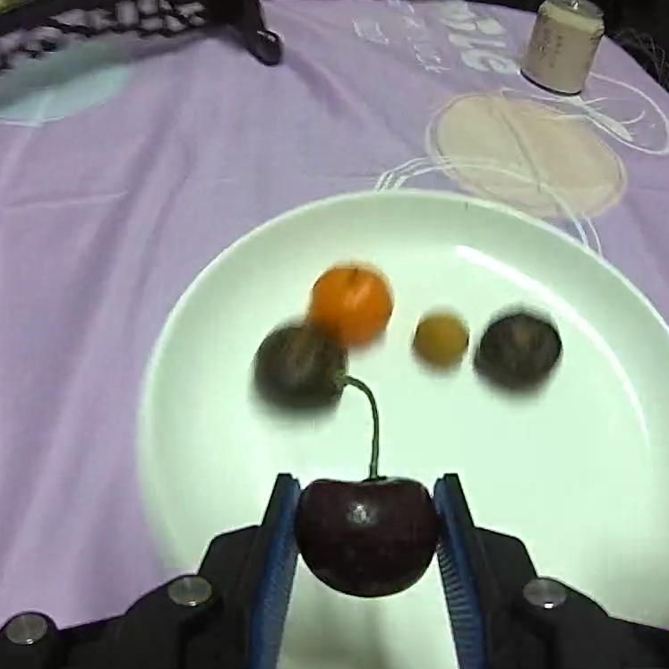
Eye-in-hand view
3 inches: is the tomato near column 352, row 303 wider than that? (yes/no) No
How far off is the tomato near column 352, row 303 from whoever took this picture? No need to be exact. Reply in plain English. Estimated at 10 inches.
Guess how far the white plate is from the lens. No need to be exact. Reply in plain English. Looks like 9 inches.
